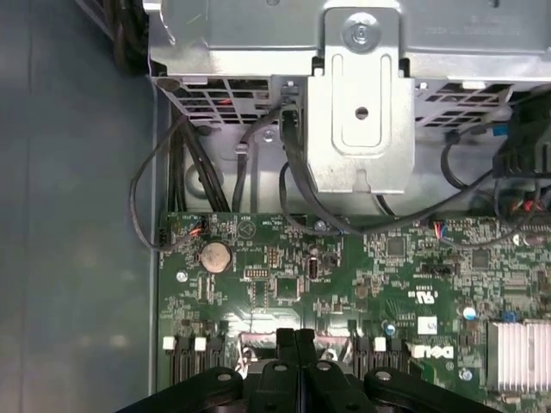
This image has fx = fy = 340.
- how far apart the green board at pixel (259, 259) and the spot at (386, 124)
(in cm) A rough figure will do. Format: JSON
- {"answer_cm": 12}
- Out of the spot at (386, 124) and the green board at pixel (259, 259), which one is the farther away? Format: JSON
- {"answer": "green board at pixel (259, 259)"}
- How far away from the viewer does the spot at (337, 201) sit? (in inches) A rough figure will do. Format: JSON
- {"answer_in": 10}
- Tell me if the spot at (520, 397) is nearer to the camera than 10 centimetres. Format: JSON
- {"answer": false}
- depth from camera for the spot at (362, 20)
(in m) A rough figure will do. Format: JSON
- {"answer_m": 0.15}
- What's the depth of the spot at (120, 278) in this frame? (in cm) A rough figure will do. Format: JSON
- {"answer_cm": 19}
